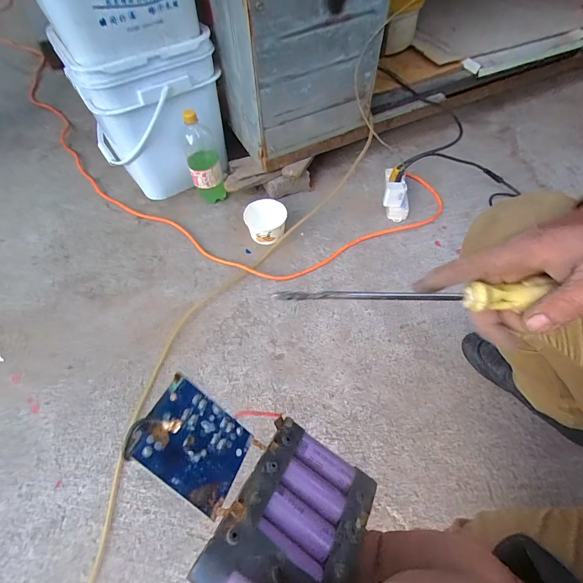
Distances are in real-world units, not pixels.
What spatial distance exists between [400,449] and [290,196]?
0.659 m

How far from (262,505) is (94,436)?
0.568m

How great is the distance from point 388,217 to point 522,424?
53.0 centimetres

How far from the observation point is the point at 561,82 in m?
1.100

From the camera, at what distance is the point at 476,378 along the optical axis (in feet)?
2.041

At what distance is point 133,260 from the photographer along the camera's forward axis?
798 millimetres

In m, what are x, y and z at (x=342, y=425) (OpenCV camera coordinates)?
(0.092, 0.243, 0.585)

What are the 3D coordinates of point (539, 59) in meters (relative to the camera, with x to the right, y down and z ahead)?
(0.800, -0.749, 1.044)

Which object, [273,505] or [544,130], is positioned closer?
[273,505]

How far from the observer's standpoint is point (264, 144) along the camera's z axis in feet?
2.492

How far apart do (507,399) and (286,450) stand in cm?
57.9

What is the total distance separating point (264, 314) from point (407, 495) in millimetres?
420

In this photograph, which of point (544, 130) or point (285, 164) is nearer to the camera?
point (285, 164)

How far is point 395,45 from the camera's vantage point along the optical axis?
98.3 centimetres

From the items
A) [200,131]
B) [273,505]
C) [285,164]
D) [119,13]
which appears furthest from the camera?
[285,164]

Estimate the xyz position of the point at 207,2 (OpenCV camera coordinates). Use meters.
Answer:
(-0.169, -0.584, 0.653)

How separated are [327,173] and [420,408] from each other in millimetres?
663

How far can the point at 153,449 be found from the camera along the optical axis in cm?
15.8

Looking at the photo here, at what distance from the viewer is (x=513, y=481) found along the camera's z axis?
1.735ft

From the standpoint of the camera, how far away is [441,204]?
0.872m

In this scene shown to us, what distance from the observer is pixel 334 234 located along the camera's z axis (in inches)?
32.58

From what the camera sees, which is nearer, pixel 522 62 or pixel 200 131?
pixel 200 131

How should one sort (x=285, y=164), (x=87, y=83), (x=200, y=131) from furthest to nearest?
(x=285, y=164), (x=200, y=131), (x=87, y=83)
